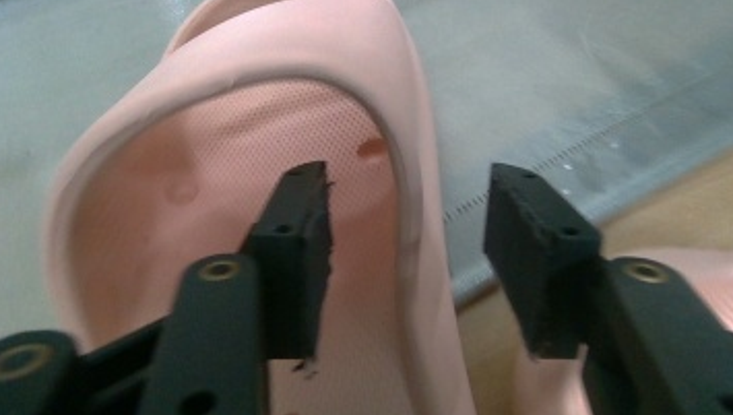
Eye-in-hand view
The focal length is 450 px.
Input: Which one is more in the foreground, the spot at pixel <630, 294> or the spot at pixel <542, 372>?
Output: spot at pixel <630, 294>
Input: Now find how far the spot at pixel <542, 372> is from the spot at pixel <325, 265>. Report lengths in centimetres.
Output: 6
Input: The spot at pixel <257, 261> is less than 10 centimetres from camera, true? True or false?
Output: true
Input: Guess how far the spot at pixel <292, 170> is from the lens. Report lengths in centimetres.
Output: 11
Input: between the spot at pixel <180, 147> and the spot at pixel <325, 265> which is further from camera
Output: spot at pixel <180, 147>
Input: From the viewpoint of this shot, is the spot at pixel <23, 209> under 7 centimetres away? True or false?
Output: false
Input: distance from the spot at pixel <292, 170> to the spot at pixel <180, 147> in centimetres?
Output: 6
